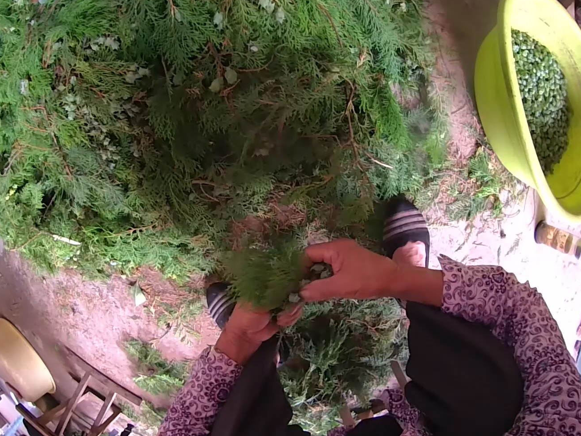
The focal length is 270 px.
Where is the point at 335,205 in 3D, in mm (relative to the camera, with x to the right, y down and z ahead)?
(82, -22, 497)

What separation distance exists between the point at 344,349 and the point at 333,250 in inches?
13.66

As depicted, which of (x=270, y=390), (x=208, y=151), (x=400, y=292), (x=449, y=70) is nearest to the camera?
(x=400, y=292)

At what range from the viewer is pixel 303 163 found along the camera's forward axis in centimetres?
44.8

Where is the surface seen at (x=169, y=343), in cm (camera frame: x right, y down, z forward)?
(-30.4, 32.3, 59.7)

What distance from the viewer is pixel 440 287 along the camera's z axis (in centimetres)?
26.8

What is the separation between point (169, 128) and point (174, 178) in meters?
0.088

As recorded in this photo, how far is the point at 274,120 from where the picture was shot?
0.969ft

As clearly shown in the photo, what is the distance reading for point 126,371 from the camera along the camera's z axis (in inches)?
25.24

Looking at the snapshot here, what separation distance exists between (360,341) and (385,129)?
0.435 meters

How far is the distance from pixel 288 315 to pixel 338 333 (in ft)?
0.864

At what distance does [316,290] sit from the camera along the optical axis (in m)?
0.298

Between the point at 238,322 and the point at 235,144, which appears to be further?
the point at 235,144

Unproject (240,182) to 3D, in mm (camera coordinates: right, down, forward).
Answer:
(-79, -55, 422)

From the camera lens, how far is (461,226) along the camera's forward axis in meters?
0.503

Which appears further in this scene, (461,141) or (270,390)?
(461,141)

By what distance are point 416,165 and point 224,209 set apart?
0.365 meters

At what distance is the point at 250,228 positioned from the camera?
0.515m

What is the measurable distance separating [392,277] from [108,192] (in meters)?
0.461

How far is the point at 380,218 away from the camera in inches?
19.51

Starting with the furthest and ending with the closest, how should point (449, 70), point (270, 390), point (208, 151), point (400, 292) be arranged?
1. point (449, 70)
2. point (208, 151)
3. point (270, 390)
4. point (400, 292)

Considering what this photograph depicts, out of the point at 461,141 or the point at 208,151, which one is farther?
the point at 461,141

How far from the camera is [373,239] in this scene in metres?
0.507
